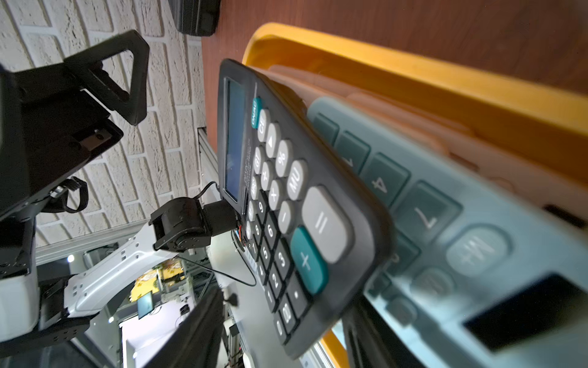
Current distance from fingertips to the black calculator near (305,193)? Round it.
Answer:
0.05 m.
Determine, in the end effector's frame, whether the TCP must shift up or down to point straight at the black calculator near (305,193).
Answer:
Up.
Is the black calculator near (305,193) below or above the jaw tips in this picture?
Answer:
Above.
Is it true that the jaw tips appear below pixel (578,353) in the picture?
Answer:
No.
